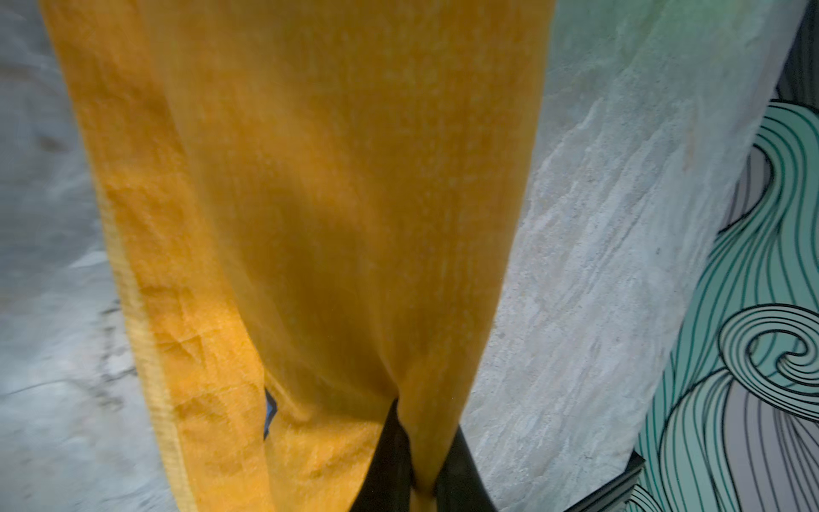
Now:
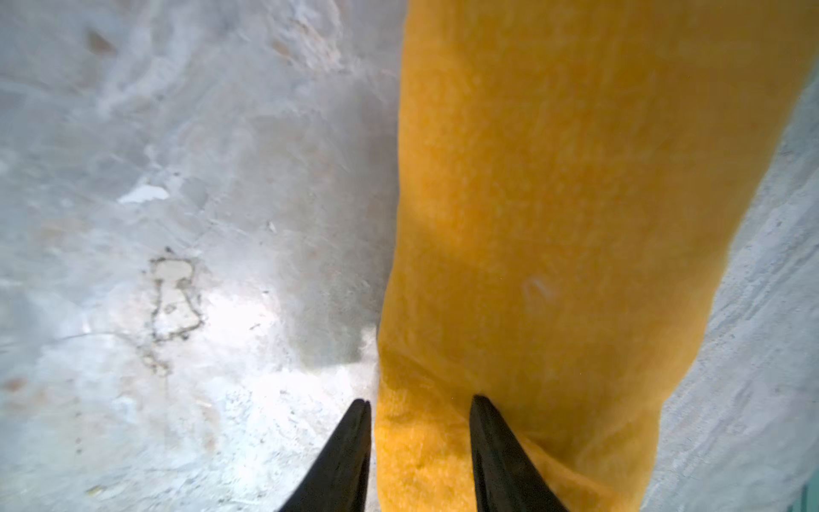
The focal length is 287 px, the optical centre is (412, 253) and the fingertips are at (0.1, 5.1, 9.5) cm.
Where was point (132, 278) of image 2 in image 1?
[83, 330]
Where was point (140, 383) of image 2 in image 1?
[92, 421]
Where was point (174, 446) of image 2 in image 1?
[127, 473]
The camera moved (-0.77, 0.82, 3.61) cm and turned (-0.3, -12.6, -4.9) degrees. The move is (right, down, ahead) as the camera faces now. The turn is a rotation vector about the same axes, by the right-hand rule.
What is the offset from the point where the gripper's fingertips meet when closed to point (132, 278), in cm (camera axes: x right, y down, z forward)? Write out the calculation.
Match in image 1: (83, 330)
Lens distortion: small
Without the rotation = (83, 330) rotated by (0.3, 12.6, 4.9) degrees = (197, 294)
Shift in x = 197 - 132 = 65 px
Pixels from centre = 197 - 412 = -215 px
Depth = (focal length * move right - pixels from centre * move ahead) / shift = (287 * (-0.77) - (-215) * 3.61) / 65 = (-220.99 - (-776.15)) / 65 = 555.16 / 65 = 8.5 cm
Right of the camera = (x - centre x) * depth / focal length = (132 - 412) * 8.5 / 287 = -8.3 cm
Down from the camera = (y - centre y) * depth / focal length = (278 - 253) * 8.5 / 287 = 0.7 cm
From the fingertips = (right, down, depth) - fingertips = (-8.3, 0.7, 8.5) - (0.1, 5.1, 9.5) = (-8.4, -4.4, -1.0) cm
Between the fingers? no
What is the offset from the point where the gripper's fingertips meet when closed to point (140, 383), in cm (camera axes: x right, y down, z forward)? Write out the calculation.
Match in image 1: (92, 421)
Lens distortion: small
Without the rotation = (92, 421) rotated by (0.3, 12.6, 4.9) degrees = (198, 368)
Shift in x = 198 - 140 = 58 px
Pixels from centre = 198 - 412 = -214 px
Depth = (focal length * move right - pixels from centre * move ahead) / shift = (287 * (-0.77) - (-214) * 3.61) / 58 = (-220.99 - (-772.54)) / 58 = 551.55 / 58 = 9.5 cm
Right of the camera ≈ -9.1 cm
Down from the camera ≈ 4.0 cm
From the fingertips = (right, down, depth) - fingertips = (-9.1, 4.0, 9.5) - (0.1, 5.1, 9.5) = (-9.2, -1.1, 0.0) cm
Between the fingers? no
